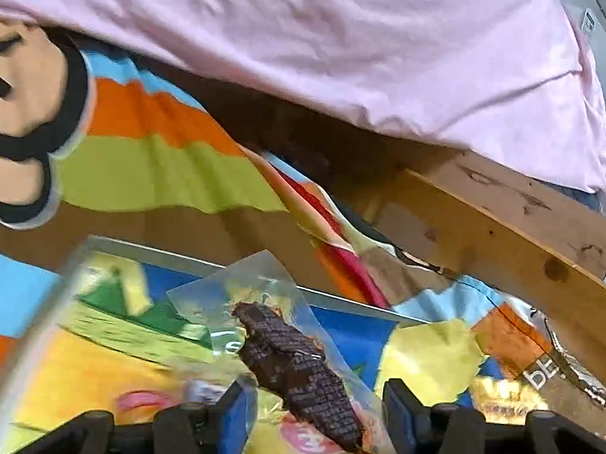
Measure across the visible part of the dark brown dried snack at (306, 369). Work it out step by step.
Real size ~ 2.2 cm
Edge pixels: (282, 397), (323, 351)
Apparent size = sqrt((323 - 282)**2 + (397 - 351)**2) = 62 px
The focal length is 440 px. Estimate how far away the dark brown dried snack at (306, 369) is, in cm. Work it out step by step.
Depth = focal length * real size / apparent size = 440 * 2.2 / 62 = 15.6 cm
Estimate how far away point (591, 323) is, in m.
0.406
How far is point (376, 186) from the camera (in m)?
0.685
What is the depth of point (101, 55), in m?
0.405
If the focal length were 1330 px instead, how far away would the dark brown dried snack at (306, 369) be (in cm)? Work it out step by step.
Depth = focal length * real size / apparent size = 1330 * 2.2 / 62 = 47.2 cm
